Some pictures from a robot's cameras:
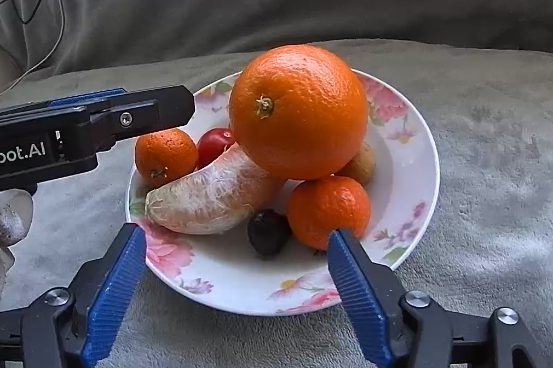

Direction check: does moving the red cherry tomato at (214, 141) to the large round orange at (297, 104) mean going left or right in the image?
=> Right.
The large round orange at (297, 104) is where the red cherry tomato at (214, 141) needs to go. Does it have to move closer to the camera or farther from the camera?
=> Closer.
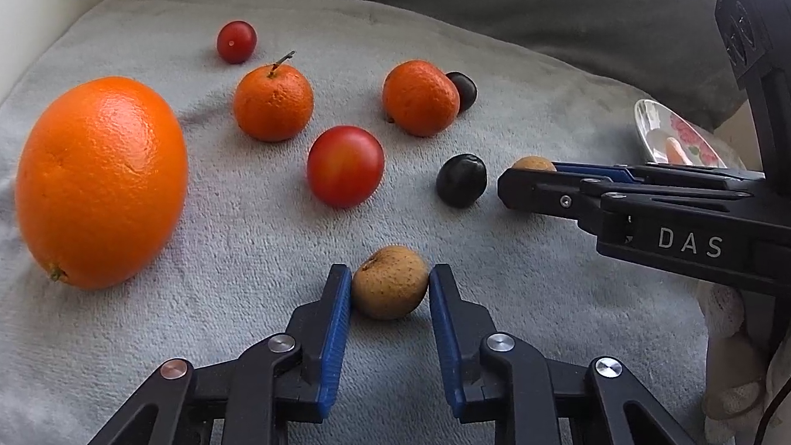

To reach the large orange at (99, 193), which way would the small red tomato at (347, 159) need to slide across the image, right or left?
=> Left.
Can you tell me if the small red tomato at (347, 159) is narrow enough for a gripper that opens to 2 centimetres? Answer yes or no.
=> No.
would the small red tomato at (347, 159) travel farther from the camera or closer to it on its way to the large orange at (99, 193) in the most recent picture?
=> Closer.
